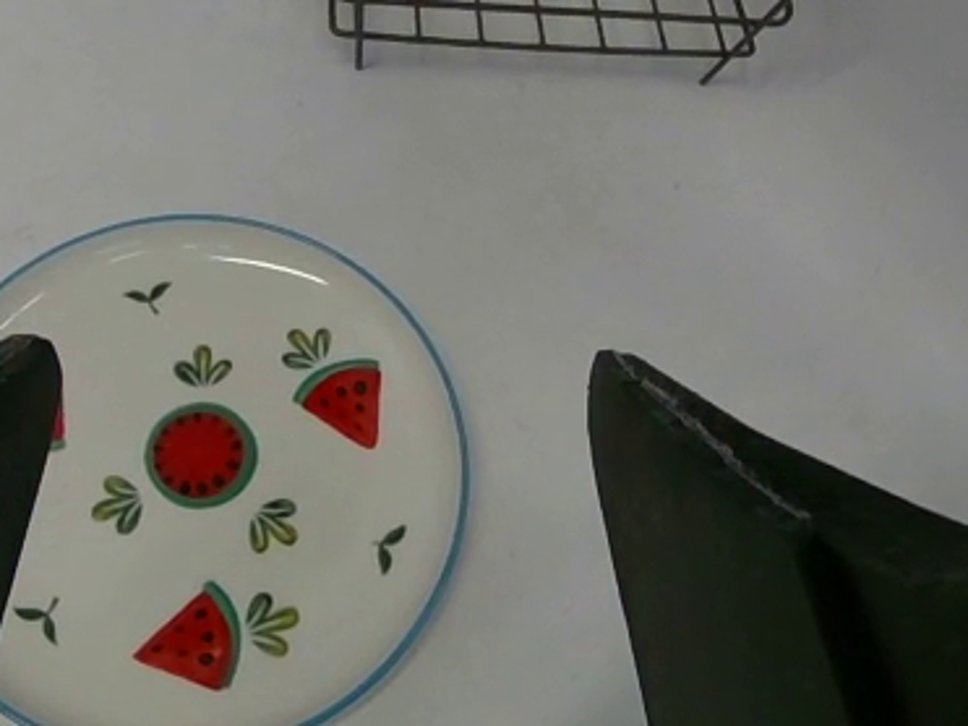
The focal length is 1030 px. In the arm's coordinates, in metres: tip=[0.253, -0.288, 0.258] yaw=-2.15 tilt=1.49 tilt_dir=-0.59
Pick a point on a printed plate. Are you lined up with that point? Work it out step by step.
Printed plate: pixel (207, 484)
Where the gripper would land if lowered straight down: (260, 699)
Error right in the image ≈ -0.024 m
Error up in the image ≈ 0.073 m
Image right, in the arm's axes = (cos(yaw), sin(yaw)) = (cos(-2.15), sin(-2.15)) = (-0.547, -0.837)
Image up, in the arm's axes = (-sin(yaw), cos(yaw)) = (0.837, -0.547)
Move = error right × image right + error up × image up = -0.024 × (-0.547, -0.837) + 0.073 × (0.837, -0.547) = (0.074, -0.020) m
New position = tip + move = (0.253, -0.288) + (0.074, -0.020) = (0.327, -0.308) m
Distance to move = √(0.074² + (-0.020)²) = 0.077 m
Lined up (within 0.02 m)? 0.077 ≥ 0.02, so no
